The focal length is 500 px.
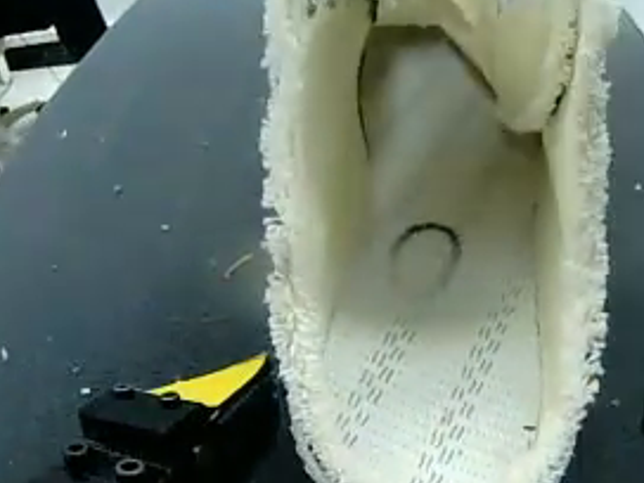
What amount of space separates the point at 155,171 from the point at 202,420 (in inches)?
5.94

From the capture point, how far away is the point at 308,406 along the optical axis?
0.098 m

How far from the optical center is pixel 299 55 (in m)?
0.112

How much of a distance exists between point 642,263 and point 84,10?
1.428 m

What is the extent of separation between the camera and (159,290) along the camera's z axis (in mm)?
176

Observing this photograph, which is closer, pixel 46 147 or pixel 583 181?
pixel 583 181

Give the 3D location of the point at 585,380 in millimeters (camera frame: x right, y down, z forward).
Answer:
(53, 31, 92)

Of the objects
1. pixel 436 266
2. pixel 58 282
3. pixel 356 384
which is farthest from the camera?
pixel 58 282

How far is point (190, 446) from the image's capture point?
81 millimetres

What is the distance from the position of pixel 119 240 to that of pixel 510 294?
0.148m

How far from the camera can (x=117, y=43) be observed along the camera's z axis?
297mm

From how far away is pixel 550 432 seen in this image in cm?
8.9

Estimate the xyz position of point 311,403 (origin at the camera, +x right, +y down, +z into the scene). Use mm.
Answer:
(-3, 32, 98)

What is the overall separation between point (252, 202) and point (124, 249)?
0.056 metres

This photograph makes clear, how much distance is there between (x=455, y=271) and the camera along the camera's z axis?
158mm

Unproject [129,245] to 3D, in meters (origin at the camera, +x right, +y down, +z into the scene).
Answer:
(-0.078, 0.003, 0.189)

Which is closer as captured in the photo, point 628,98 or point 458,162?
point 458,162

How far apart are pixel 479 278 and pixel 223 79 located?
0.176 meters

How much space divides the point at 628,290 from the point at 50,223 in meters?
0.238

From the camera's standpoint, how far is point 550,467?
8.5 cm

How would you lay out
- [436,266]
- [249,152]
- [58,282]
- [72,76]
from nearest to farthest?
1. [436,266]
2. [58,282]
3. [249,152]
4. [72,76]

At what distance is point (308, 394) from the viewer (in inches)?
3.89

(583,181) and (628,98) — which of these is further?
(628,98)
